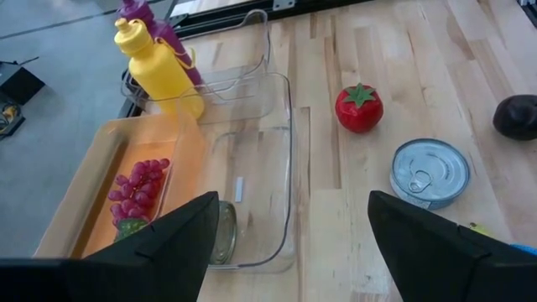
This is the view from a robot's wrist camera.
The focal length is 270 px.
If only the left half of the picture were blacked out, would the fruit near (358, 103) be mostly blacked out too?
Answer:
No
To look directly at the fruit near (358, 103), should a person facing the camera head-on turn left or right?
Answer:
Left
